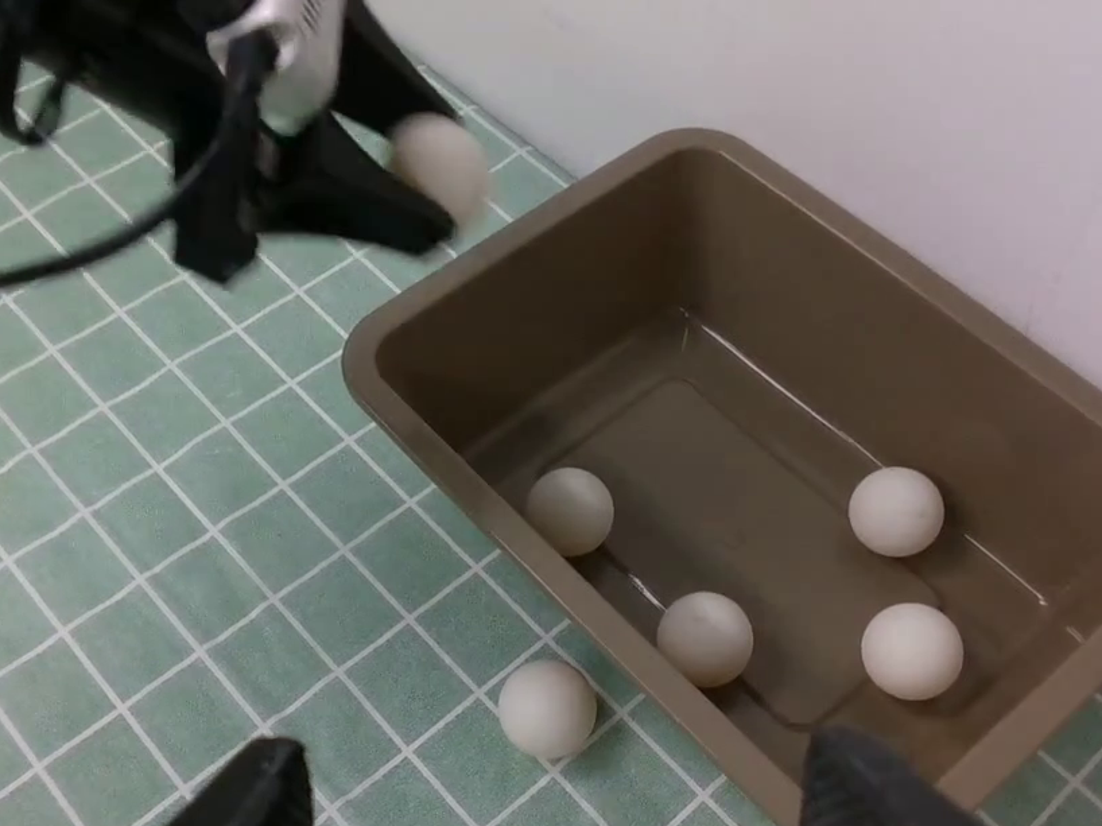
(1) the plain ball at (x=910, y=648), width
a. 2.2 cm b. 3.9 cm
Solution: b
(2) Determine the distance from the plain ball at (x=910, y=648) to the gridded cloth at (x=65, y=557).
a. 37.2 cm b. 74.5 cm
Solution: a
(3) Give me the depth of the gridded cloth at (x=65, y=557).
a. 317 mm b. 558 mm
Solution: b
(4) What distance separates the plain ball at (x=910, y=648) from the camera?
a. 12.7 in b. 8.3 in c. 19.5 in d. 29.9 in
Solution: c
